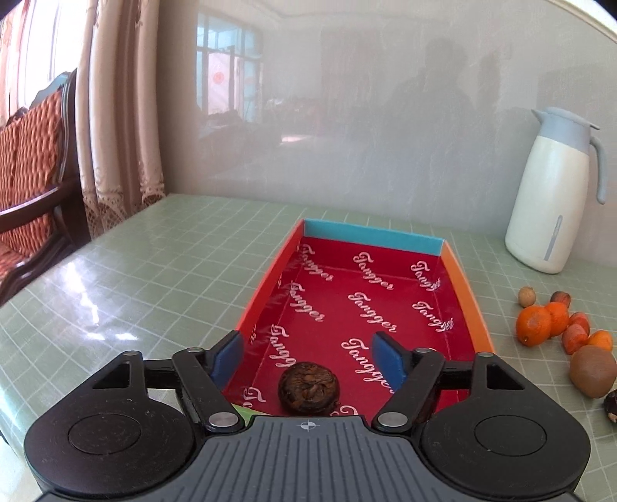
Of the cardboard tray located at [469, 297] and the dark wrinkled fruit located at [309, 390], the one nearer the lens is the dark wrinkled fruit.
The distance from the camera to the spot at [410, 242] is 31cm.
The distance between the lens and the spot at [122, 214] is 55cm.
By my estimate, the spot at [142, 314] is 25cm from the camera.
The camera's distance to the spot at [86, 284] comes out to 28cm.
